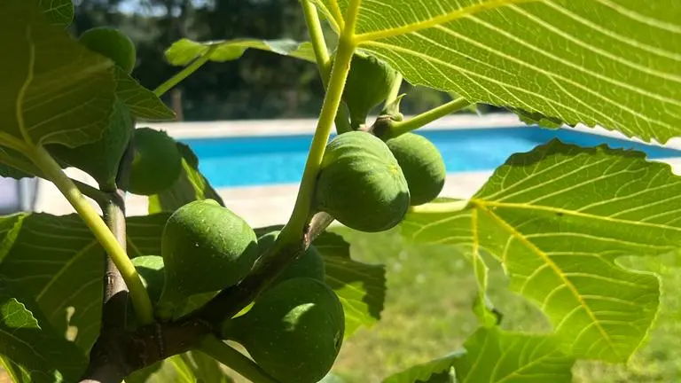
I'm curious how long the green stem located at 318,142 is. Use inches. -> 3 inches
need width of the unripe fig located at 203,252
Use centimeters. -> 4 centimeters
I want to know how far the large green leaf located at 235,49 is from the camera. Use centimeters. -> 79 centimeters
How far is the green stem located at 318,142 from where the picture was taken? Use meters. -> 0.47 meters
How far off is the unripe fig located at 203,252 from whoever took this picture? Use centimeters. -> 46 centimeters
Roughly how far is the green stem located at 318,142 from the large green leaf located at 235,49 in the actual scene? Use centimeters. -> 33 centimeters
